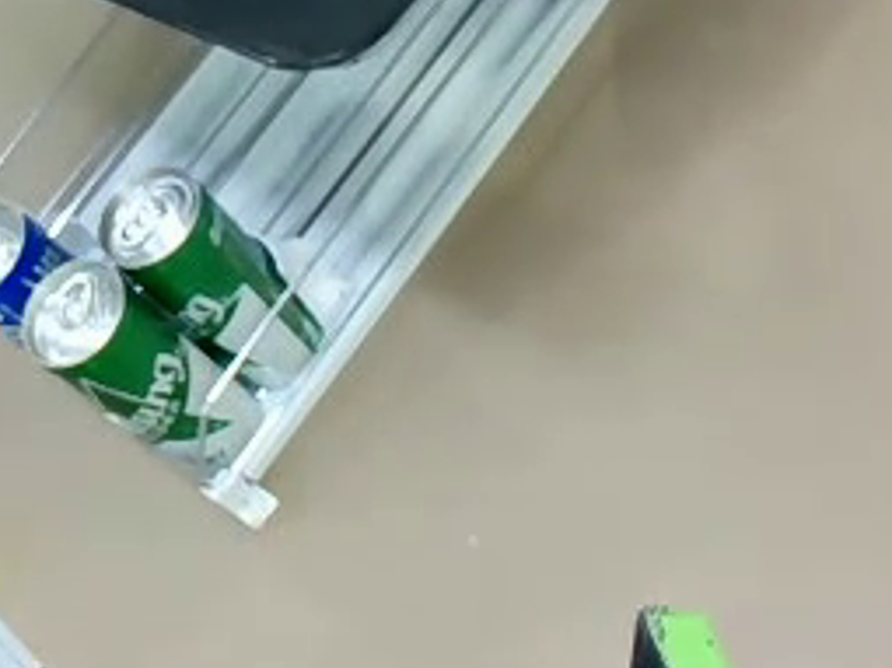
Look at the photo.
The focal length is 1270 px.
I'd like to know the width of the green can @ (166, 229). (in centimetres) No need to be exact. approx. 5 centimetres
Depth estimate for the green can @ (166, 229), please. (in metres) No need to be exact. approx. 0.53 metres
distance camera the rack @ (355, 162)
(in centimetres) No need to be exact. approx. 69 centimetres
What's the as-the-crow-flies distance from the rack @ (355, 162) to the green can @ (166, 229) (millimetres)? approx. 184 millimetres
